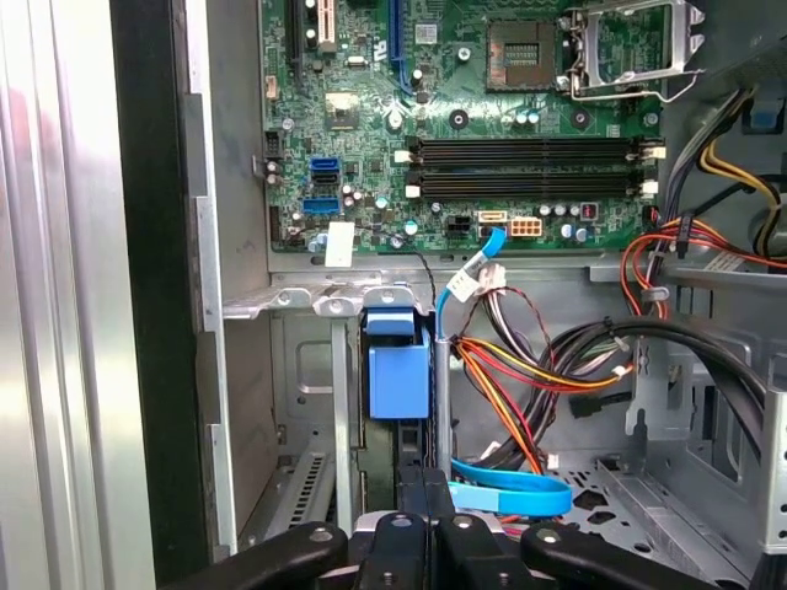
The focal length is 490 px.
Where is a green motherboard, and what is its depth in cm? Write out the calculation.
Pixel: (424, 125)
Endpoints: (264, 126), (658, 126)
Size in the image = 658 − 264 = 394 px
Physical size ≈ 24.3 cm
Depth = focal length × physical size ÷ size in the image = 490 × 24.3 ÷ 394 = 30.2 cm
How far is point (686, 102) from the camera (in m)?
0.31
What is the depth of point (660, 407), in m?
0.28
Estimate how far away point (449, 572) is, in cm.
10.4
